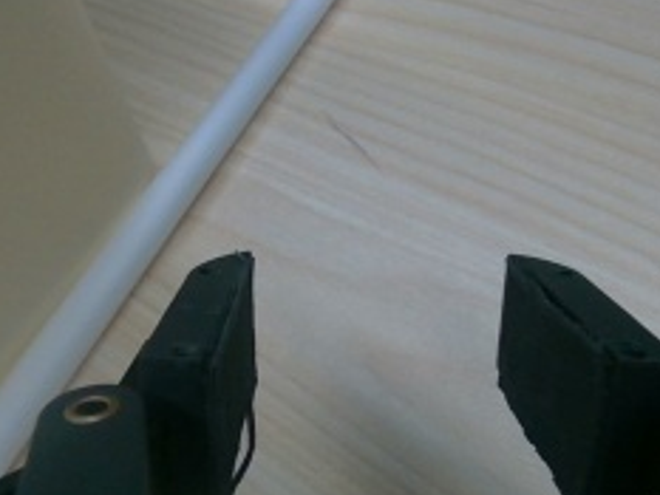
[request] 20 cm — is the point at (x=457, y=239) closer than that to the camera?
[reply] Yes
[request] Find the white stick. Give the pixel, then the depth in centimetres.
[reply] (x=194, y=162), 18.0 cm
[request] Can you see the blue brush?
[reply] No
